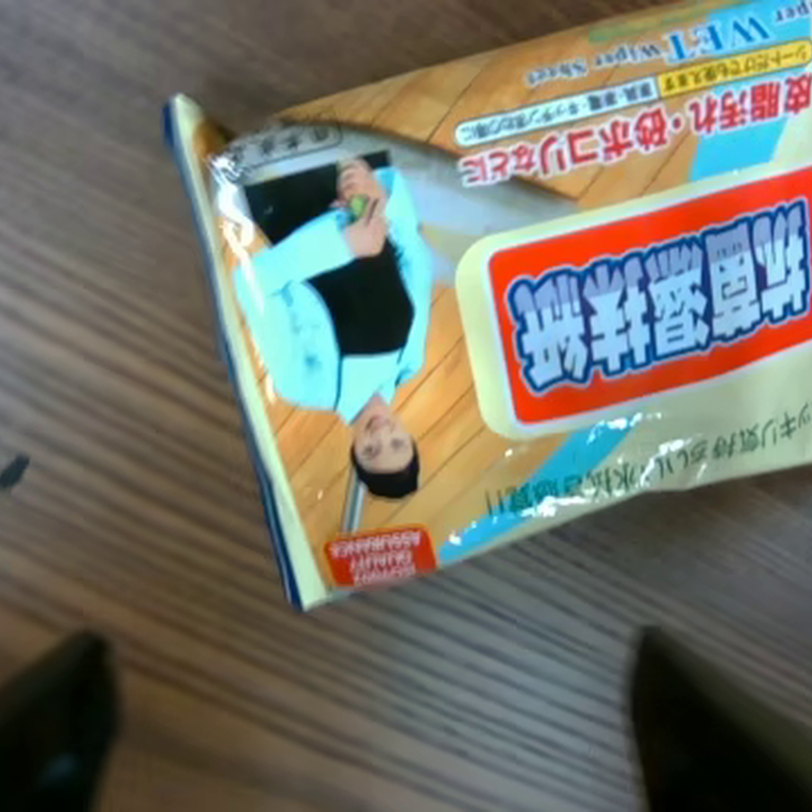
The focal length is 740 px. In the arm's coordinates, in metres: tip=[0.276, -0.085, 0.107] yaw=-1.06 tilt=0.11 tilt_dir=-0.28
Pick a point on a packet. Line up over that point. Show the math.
Packet: pixel (659, 251)
Where the gripper would land: (342, 417)
Error right in the picture: about 0.072 m
Error up in the picture: about 0.039 m
Picture right, in the arm's axes = (cos(yaw), sin(yaw)) = (cos(-1.06), sin(-1.06)) = (0.489, -0.872)
Picture up, in the arm's axes = (-sin(yaw), cos(yaw)) = (0.872, 0.489)
Move = error right * picture right + error up * picture up = 0.072 * (0.489, -0.872) + 0.039 * (0.872, 0.489) = (0.069, -0.044) m
Goal = tip + move = (0.276, -0.085) + (0.069, -0.044) = (0.345, -0.129) m
Distance to move = sqrt(0.069^2 + (-0.044)^2) = 0.082 m
Lined up before moving (within 0.02 m)? 0.082 >= 0.02, so no
